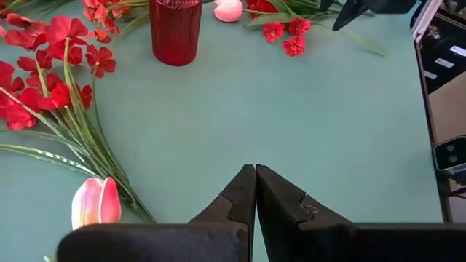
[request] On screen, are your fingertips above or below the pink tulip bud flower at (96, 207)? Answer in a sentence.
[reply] In the camera image, the fingertips are above the pink tulip bud flower at (96, 207).
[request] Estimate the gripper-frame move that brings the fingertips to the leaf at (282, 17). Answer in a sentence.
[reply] Head 0.067 m to the right, 0.103 m up and 0.338 m forward.
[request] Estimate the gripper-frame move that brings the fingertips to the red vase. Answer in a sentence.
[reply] Head 0.074 m to the left, 0.090 m up and 0.183 m forward.
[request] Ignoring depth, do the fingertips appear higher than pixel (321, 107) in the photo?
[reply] No.
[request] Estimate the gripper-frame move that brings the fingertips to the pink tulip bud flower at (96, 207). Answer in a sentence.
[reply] Head 0.120 m to the left, 0.063 m down and 0.058 m forward.
